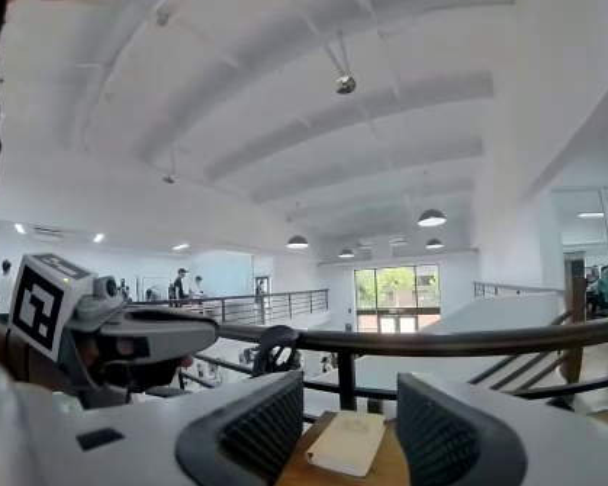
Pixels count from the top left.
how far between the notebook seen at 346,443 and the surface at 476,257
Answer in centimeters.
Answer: 663 centimeters
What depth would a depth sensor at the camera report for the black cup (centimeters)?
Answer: no black cup in this image
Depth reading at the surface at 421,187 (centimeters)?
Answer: 483 centimeters
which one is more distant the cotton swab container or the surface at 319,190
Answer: no cotton swab container visible
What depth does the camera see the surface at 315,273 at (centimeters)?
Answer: 631 centimeters
